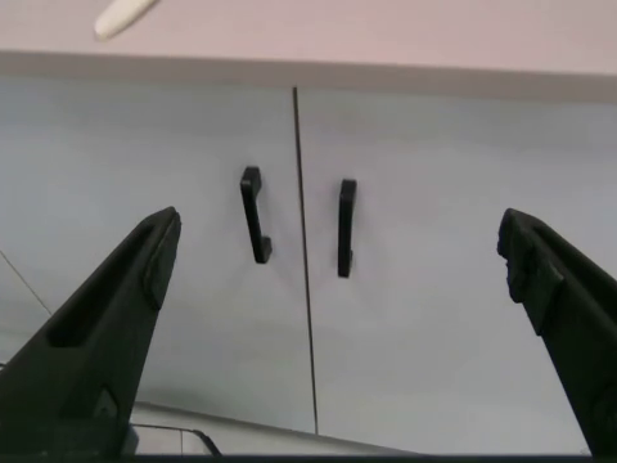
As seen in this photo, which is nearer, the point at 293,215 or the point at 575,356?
the point at 575,356

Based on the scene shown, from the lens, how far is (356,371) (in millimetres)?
527

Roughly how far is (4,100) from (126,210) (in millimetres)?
127

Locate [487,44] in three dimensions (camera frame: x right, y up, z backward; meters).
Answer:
(0.114, 0.119, -0.264)

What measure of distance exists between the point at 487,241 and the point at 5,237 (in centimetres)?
51.9

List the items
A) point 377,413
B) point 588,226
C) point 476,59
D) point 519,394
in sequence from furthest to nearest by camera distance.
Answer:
point 377,413 → point 519,394 → point 588,226 → point 476,59

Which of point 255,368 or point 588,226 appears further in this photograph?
point 255,368

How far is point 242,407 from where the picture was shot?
27.08 inches

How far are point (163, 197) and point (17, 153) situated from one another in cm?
13.8

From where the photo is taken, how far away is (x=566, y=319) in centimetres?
9.1

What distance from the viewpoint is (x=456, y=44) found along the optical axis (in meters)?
0.266

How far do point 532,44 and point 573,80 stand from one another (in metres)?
0.039

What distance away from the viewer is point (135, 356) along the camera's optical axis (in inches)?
3.63

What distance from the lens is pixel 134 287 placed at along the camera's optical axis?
0.300 ft

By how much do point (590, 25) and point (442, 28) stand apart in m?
0.099

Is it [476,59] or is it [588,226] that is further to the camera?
[588,226]

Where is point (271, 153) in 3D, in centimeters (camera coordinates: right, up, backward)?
(-2.8, 5.9, -31.8)

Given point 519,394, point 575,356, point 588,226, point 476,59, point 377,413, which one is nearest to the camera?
point 575,356

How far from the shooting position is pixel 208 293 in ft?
1.544

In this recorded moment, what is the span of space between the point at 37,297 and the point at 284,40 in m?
0.524

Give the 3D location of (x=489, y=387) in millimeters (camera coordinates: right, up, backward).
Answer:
(216, -187, -495)

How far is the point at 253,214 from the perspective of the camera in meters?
0.337

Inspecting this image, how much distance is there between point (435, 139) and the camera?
0.285 m
